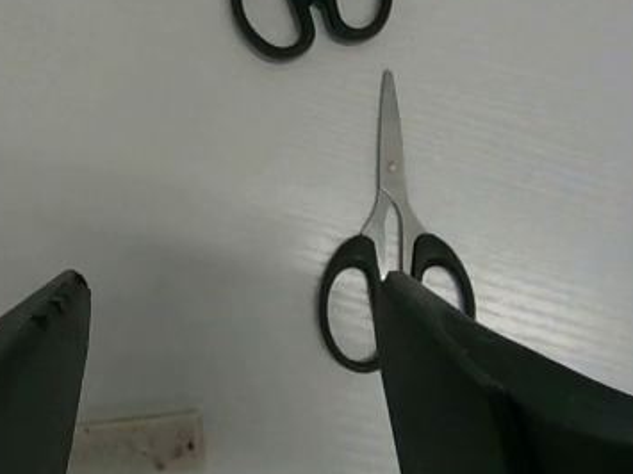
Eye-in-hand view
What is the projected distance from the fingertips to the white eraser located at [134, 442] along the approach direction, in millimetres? 17 mm
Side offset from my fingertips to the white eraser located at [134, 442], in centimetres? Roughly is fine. 4 cm left
